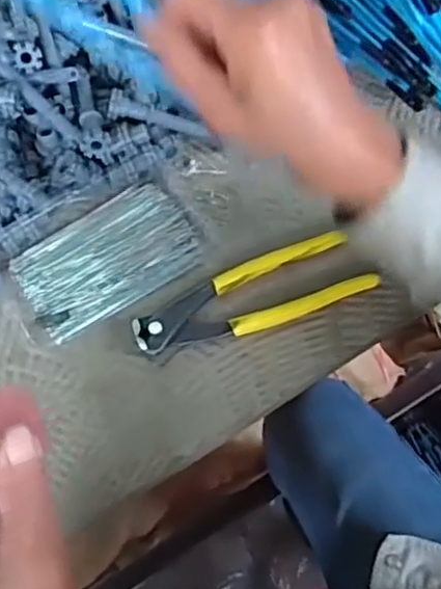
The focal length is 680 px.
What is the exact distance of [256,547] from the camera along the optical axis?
43.50 inches

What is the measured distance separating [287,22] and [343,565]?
47.6 cm

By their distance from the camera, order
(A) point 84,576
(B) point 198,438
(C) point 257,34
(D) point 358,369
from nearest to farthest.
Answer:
(C) point 257,34 → (B) point 198,438 → (A) point 84,576 → (D) point 358,369

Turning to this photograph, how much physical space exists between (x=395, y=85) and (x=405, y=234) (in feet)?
0.627

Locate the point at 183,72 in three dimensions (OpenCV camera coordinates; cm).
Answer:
(-1.7, -10.3, 31.8)

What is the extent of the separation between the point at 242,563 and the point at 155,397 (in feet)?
2.468

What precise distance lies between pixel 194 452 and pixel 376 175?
21.3 centimetres

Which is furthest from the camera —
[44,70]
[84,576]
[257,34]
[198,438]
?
[84,576]

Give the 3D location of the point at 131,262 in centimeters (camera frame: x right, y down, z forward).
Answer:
(-6.4, -2.3, 49.1)

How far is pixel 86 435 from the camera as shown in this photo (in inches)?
17.48

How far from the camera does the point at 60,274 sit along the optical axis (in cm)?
48.8

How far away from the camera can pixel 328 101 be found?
0.320m

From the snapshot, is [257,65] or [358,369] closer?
[257,65]

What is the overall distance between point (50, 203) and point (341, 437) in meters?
0.324

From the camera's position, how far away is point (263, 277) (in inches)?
18.25

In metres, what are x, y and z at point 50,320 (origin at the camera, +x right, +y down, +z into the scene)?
(-0.117, 0.018, 0.476)

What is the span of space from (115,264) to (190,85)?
0.649 ft

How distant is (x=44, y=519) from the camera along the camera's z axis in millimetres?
301

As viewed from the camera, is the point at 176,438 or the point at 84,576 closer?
the point at 176,438

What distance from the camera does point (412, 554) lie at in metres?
0.559

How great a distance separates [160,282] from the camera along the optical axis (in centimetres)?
48.4

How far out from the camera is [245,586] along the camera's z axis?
109.3cm

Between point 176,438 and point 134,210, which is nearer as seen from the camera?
point 176,438
